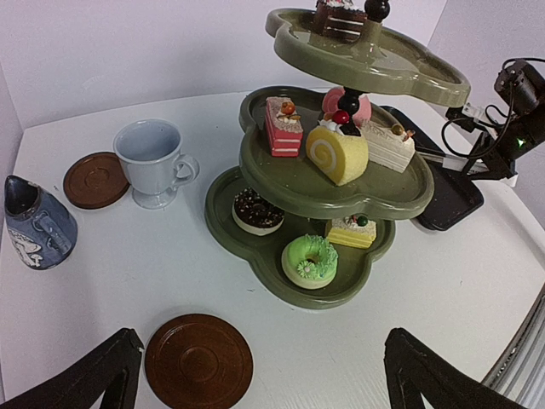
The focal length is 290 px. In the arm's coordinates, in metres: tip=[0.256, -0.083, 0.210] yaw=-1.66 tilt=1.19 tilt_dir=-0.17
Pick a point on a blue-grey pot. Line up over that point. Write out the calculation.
Blue-grey pot: at (43, 227)
Where the gripper would land: (226, 390)
Offset right in the image ≈ -0.208 m
Offset up in the image ≈ 0.116 m
Image right, in the arm's axes = (cos(yaw), sin(yaw)) = (cos(-1.66), sin(-1.66)) = (-0.089, -0.996)
Image up, in the arm's axes = (-sin(yaw), cos(yaw)) = (0.996, -0.089)
Move = offset right × image right + offset up × image up = -0.208 × (-0.089, -0.996) + 0.116 × (0.996, -0.089) = (0.134, 0.197) m
Goal = tip + move = (0.256, -0.083) + (0.134, 0.197) = (0.390, 0.114) m
Distance to move = √(0.134² + 0.197²) = 0.238 m
Lined up to begin with (within 0.02 m)? 0.238 ≥ 0.02, so no
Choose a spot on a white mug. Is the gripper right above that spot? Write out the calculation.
White mug: at (146, 145)
Where the gripper would land: (226, 390)
Offset right in the image ≈ -0.132 m
Offset up in the image ≈ 0.269 m
Image right, in the arm's axes = (cos(yaw), sin(yaw)) = (cos(-1.66), sin(-1.66)) = (-0.089, -0.996)
Image up, in the arm's axes = (-sin(yaw), cos(yaw)) = (0.996, -0.089)
Move = offset right × image right + offset up × image up = -0.132 × (-0.089, -0.996) + 0.269 × (0.996, -0.089) = (0.280, 0.108) m
Goal = tip + move = (0.256, -0.083) + (0.280, 0.108) = (0.536, 0.025) m
Distance to move = √(0.280² + 0.108²) = 0.300 m
Lined up (within 0.02 m)? 0.300 ≥ 0.02, so no
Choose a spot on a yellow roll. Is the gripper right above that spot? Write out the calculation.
Yellow roll: at (341, 155)
Where the gripper would land: (226, 390)
Offset right in the image ≈ 0.078 m
Offset up in the image ≈ 0.173 m
Image right, in the arm's axes = (cos(yaw), sin(yaw)) = (cos(-1.66), sin(-1.66)) = (-0.089, -0.996)
Image up, in the arm's axes = (-sin(yaw), cos(yaw)) = (0.996, -0.089)
Move = offset right × image right + offset up × image up = 0.078 × (-0.089, -0.996) + 0.173 × (0.996, -0.089) = (0.165, -0.093) m
Goal = tip + move = (0.256, -0.083) + (0.165, -0.093) = (0.421, -0.176) m
Distance to move = √(0.165² + (-0.093)²) = 0.189 m
Lined up (within 0.02 m)? 0.189 ≥ 0.02, so no
